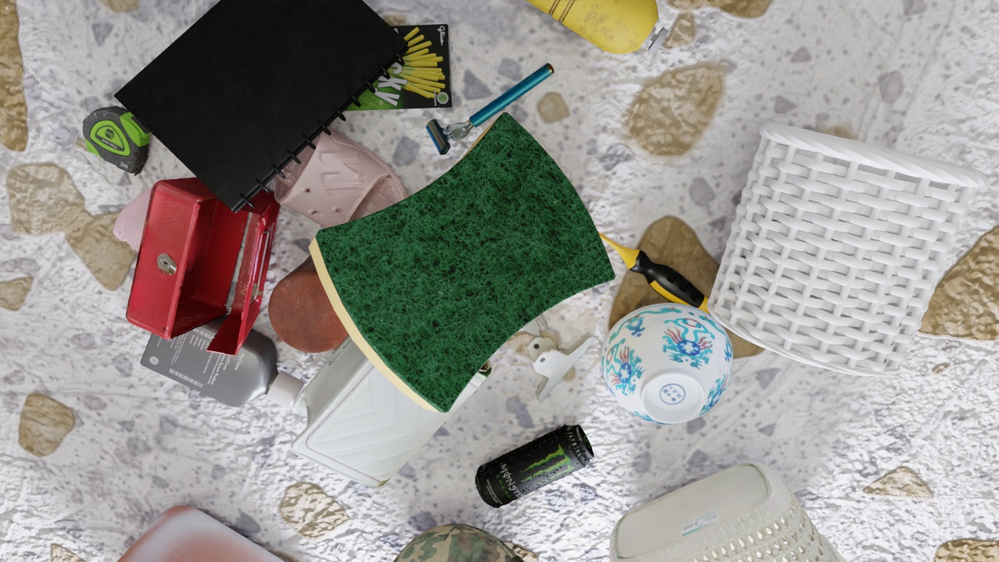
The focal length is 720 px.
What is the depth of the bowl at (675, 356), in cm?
76.5
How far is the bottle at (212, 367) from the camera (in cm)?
82.0
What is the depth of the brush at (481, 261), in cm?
69.2
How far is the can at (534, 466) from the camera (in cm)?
83.0
